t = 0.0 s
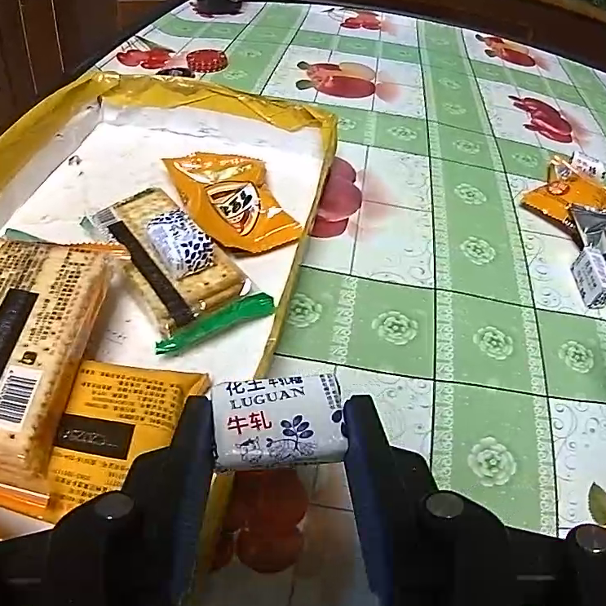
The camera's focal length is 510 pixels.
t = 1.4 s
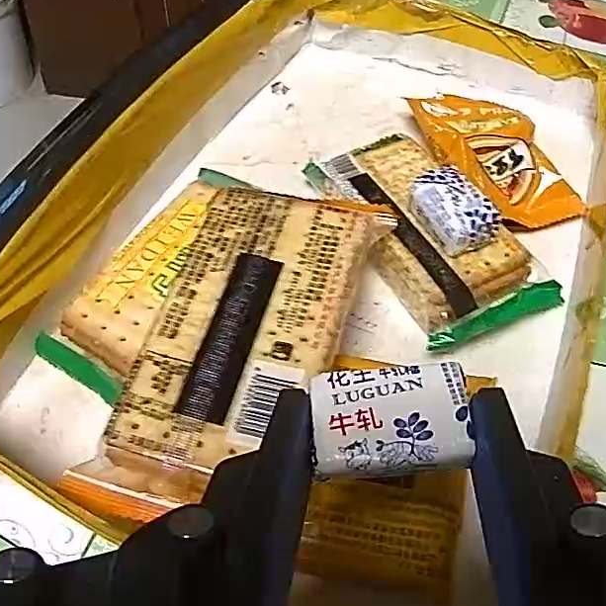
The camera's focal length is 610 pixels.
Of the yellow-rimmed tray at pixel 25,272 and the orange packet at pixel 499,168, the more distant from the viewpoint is the orange packet.
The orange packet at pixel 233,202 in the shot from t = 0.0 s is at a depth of 10.7 inches.
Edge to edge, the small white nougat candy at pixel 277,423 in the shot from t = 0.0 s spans 1.1 inches.
